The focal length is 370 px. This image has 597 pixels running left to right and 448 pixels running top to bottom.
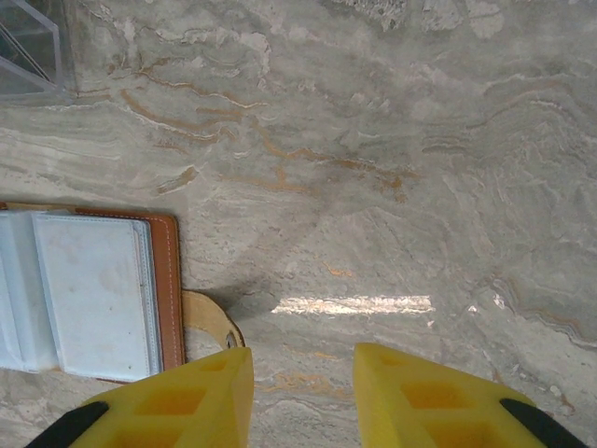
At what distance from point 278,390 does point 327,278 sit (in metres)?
0.073

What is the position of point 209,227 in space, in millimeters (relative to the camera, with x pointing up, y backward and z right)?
(-1, -182, -45)

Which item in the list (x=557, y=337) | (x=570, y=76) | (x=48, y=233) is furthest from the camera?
(x=48, y=233)

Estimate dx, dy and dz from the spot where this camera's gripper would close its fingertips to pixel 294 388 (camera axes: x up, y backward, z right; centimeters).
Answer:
(-5.3, -10.3, -0.4)

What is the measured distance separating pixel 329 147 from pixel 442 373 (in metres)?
0.111

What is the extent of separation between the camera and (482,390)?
0.065 meters

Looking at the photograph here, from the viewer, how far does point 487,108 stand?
145 mm

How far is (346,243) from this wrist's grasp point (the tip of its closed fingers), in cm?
8.4

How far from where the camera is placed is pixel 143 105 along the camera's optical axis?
17.3cm

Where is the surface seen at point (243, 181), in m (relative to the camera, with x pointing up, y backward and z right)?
(0.020, -0.173, -0.026)

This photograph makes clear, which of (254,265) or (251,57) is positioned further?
(254,265)

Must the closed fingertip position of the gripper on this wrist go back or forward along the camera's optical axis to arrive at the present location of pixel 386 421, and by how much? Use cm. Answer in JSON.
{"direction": "back", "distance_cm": 3.2}

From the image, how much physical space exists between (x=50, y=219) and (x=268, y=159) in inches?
4.65

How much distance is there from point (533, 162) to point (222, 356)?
14.0 centimetres

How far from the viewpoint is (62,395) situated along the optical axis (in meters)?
0.232

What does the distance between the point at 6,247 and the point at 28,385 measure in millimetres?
104

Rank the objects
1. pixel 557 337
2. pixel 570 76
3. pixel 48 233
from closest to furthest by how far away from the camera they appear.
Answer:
pixel 570 76, pixel 557 337, pixel 48 233

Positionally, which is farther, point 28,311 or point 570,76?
point 28,311

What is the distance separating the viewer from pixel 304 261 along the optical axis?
0.580 ft

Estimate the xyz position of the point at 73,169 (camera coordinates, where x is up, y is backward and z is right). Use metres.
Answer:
(0.029, -0.189, -0.119)

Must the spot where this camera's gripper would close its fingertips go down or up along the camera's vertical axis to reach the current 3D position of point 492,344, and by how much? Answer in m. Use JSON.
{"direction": "down", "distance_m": 0.021}

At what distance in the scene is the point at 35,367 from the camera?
208 millimetres

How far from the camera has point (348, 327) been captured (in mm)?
181

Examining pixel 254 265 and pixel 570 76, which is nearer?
pixel 570 76

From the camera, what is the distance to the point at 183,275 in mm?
192

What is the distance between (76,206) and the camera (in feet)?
0.635

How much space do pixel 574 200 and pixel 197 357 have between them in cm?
19.8
